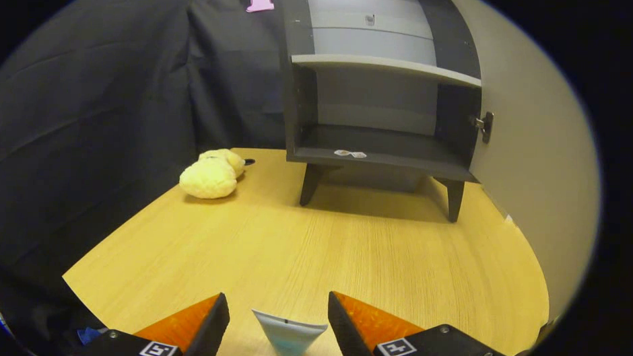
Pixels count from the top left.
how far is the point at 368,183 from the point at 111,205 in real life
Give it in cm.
approx 87.6 centimeters

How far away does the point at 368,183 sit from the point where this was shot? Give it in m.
Roughly 0.493 meters from the viewpoint.

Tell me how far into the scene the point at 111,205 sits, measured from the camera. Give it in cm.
The depth is 55.1 centimeters.

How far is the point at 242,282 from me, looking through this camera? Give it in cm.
It's 23.9 centimeters away.

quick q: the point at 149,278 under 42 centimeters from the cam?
yes

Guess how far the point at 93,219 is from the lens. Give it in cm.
Maybe 46.9 centimeters.

